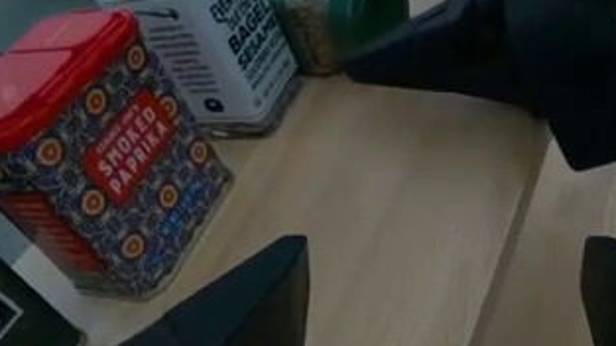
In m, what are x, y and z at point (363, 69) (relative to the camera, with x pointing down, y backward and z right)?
(-0.040, -0.243, 0.022)

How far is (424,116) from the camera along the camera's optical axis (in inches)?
9.80

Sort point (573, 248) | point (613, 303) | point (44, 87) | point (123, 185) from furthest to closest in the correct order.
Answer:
point (573, 248) > point (123, 185) > point (44, 87) > point (613, 303)

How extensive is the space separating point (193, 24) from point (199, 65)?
0.80 inches

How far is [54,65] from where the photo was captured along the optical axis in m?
0.201

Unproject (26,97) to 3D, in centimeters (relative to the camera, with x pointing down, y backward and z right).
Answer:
(-2.2, -19.1, -7.9)

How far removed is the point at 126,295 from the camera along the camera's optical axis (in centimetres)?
23.4

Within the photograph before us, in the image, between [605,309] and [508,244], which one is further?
[508,244]

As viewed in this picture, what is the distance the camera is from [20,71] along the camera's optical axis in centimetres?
20.5

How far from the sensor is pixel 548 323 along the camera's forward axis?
0.323 meters

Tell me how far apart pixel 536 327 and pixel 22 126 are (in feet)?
0.848

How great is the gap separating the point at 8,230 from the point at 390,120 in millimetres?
2028

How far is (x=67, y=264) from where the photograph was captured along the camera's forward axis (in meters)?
0.230

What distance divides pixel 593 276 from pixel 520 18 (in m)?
0.086

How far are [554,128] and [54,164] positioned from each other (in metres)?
0.145

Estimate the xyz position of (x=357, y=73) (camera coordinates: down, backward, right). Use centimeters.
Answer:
(-3.9, -24.6, 2.0)

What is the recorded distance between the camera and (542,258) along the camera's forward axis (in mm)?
351

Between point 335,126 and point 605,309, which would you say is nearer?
point 605,309

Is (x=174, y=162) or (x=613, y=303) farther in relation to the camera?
(x=174, y=162)

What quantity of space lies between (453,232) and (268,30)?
0.120m

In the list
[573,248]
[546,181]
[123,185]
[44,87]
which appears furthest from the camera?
[546,181]

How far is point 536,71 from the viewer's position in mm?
162

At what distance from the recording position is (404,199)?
0.726ft
